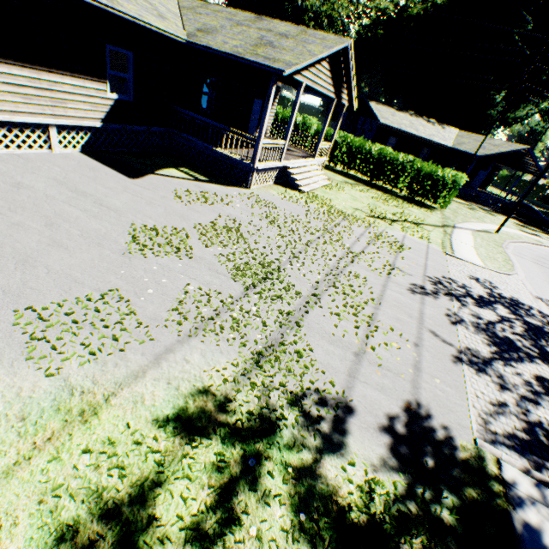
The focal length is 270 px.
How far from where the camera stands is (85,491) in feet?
9.04

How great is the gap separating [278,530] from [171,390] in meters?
2.07

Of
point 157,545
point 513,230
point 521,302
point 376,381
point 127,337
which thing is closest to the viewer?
point 157,545

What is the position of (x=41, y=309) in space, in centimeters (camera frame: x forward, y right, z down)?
(429, -364, 54)

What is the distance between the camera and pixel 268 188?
13.3 metres

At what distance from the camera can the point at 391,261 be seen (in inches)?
396

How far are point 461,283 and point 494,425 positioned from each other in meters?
6.41

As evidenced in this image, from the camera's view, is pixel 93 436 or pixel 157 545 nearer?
pixel 157 545

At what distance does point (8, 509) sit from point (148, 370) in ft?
5.81

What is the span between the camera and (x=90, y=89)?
31.3 ft

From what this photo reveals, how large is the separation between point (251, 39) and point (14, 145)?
9503mm

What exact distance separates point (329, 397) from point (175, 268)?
4.14 meters

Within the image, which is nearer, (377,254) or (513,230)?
(377,254)

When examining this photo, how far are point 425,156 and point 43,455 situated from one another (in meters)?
40.9

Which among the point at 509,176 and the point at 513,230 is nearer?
the point at 513,230

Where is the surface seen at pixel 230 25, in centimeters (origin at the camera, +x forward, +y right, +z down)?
(1230, -198, -1117)

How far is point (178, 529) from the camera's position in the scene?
270cm

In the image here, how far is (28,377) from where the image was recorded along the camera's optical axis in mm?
3467

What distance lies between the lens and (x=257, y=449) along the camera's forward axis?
3523 millimetres

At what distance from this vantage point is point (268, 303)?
19.8ft

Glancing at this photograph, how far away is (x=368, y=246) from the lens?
10602 millimetres

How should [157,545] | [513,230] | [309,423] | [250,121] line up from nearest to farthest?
1. [157,545]
2. [309,423]
3. [250,121]
4. [513,230]

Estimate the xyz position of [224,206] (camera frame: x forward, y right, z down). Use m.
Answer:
(9.88, -1.81, -2.46)
